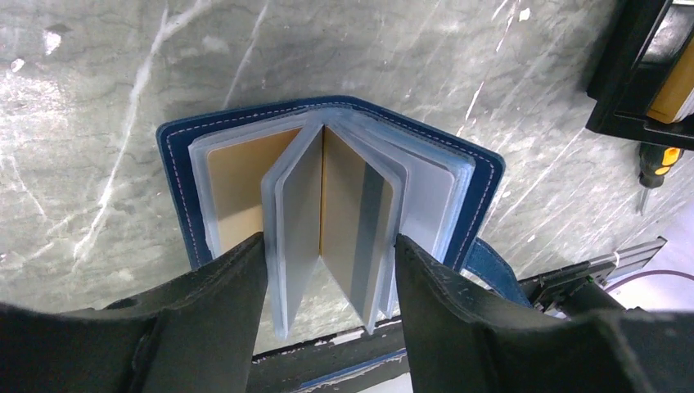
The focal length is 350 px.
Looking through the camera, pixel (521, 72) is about 21 centimeters away.
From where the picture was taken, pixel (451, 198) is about 13 centimeters away.
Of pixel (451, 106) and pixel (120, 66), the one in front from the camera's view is pixel (120, 66).
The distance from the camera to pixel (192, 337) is 7 centimeters.
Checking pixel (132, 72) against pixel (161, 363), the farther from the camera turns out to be pixel (132, 72).
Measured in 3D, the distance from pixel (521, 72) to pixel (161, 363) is 23 centimeters.
